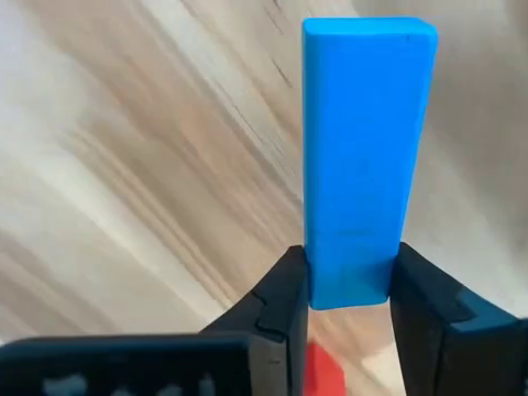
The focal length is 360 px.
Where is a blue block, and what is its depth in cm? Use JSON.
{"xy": [367, 54], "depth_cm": 6.7}
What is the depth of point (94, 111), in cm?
13.4
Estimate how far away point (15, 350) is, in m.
0.04
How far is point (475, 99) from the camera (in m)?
0.14
